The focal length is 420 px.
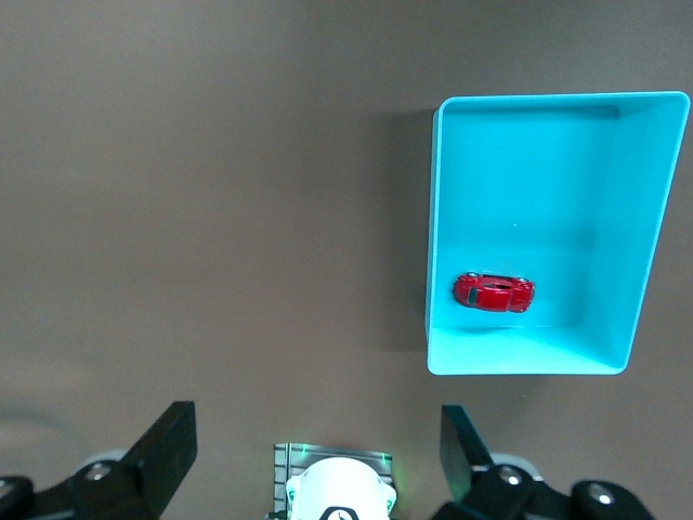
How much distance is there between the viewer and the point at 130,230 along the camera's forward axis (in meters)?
0.566

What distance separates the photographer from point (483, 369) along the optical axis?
0.506 meters

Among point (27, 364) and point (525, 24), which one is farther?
point (27, 364)

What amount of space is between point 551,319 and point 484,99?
330 millimetres

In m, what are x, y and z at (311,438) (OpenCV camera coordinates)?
(-0.061, 0.284, 0.672)

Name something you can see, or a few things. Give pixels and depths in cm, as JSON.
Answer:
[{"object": "toy", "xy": [495, 294], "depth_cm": 54.2}, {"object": "box", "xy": [541, 355], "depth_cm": 53.2}]

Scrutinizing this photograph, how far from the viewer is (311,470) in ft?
2.291

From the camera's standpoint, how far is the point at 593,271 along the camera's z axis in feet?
1.839

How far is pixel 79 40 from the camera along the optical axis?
0.493 metres

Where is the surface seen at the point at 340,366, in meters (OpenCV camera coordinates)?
(-0.013, 0.156, 0.623)

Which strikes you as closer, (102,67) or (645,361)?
(102,67)

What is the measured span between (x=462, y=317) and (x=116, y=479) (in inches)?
21.37

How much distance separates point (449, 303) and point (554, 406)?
0.770ft

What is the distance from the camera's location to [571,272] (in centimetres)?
57.1

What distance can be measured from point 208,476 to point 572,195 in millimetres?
711

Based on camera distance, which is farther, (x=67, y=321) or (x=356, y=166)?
(x=67, y=321)

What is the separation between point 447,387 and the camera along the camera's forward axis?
2.079ft

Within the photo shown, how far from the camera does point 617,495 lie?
94mm
